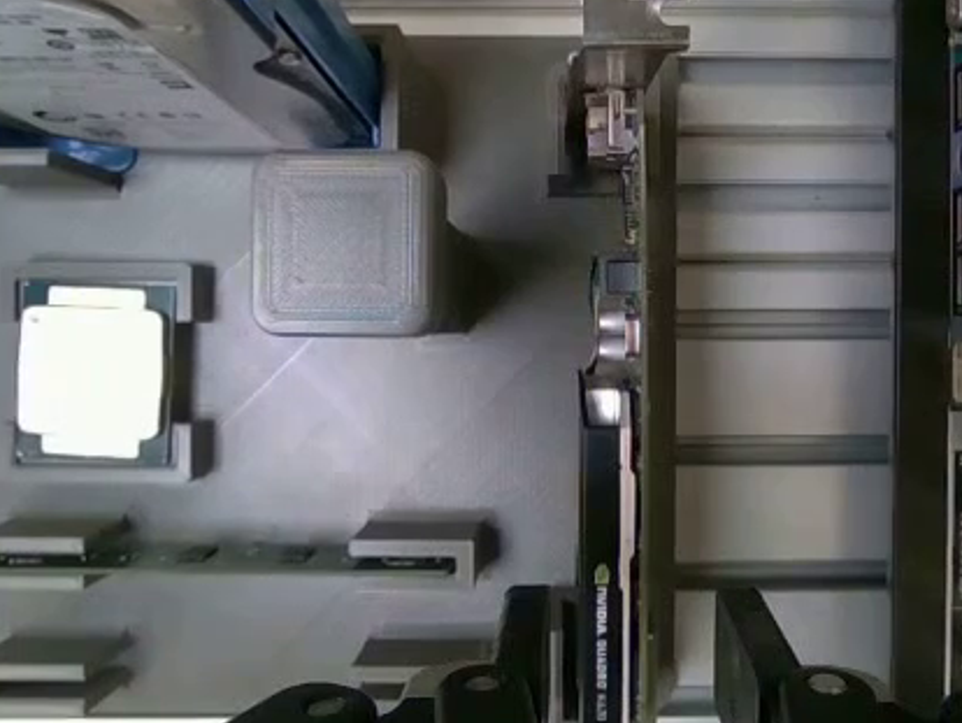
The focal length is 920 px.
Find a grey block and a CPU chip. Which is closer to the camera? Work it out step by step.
Grey block: pixel (349, 242), depth ≈ 14.1 cm
CPU chip: pixel (94, 380), depth ≈ 26.3 cm
Depths: 14.1 < 26.3
Closer: grey block
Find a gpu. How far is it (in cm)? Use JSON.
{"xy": [616, 466], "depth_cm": 20.6}
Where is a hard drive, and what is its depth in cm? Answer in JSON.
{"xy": [61, 24], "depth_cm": 17.0}
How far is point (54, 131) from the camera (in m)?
0.249
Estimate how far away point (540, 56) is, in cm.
28.0
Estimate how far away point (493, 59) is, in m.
0.279
